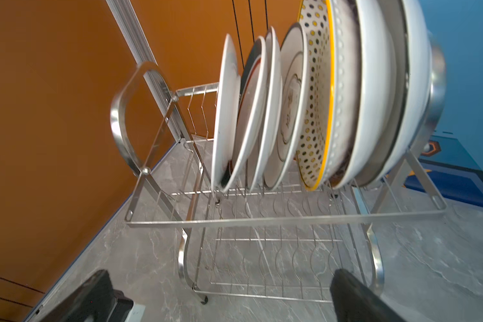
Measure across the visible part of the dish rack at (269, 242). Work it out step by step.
Actual span ≈ 31.1 cm
Edge pixels: (137, 179), (446, 206)
Span in pixels = sqrt((446 - 137)^2 + (206 - 179)^2) = 310 px
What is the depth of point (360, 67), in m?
0.154
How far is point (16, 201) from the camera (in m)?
0.506
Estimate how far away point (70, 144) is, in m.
0.575
